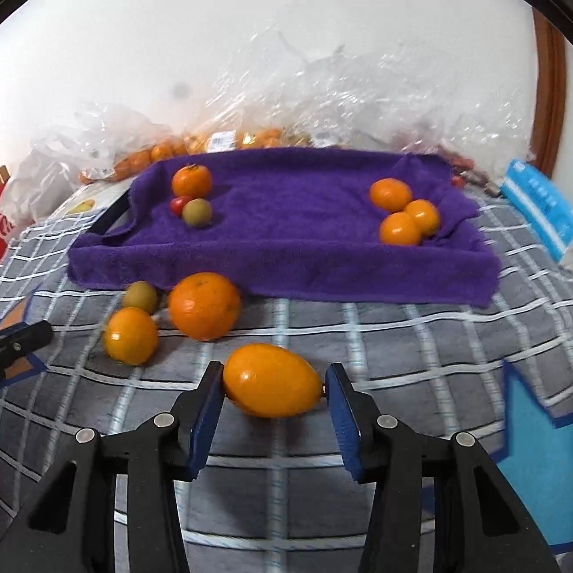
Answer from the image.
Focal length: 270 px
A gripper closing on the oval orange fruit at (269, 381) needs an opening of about 3.9cm.
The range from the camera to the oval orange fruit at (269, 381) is 9.9cm.
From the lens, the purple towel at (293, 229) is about 21.8cm away.
